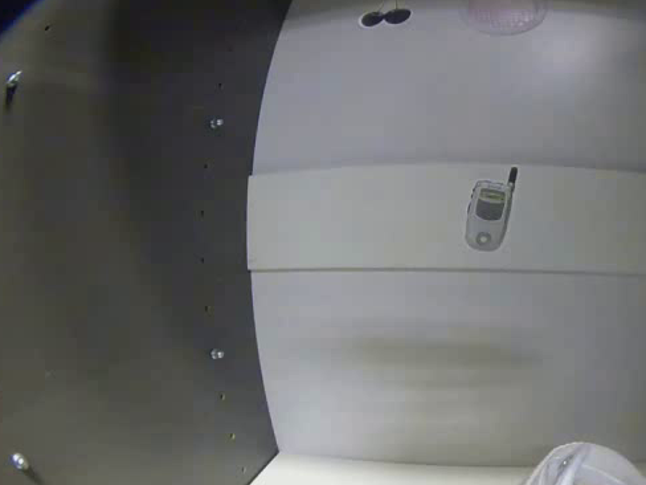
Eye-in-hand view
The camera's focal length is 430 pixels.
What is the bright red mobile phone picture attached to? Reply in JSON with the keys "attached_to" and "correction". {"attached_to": "the raised pale band across the panels", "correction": "The phone picture is grey and silver, not bright red."}
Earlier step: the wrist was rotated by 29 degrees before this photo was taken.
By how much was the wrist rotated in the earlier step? The wrist was rotated by 29 degrees.
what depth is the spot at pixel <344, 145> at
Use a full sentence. The distance between the camera and the spot at pixel <344, 145> comes out to 0.286 m.
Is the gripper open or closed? It can't be told from this photo, because no gripper fingers or jaws can be clearly made out.
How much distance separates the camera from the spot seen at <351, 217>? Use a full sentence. The range from the camera to the spot seen at <351, 217> is 0.280 m.
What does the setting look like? It looks like pale, flat panels next to a dark grey panel dotted with small holes and shiny pegs or screws.
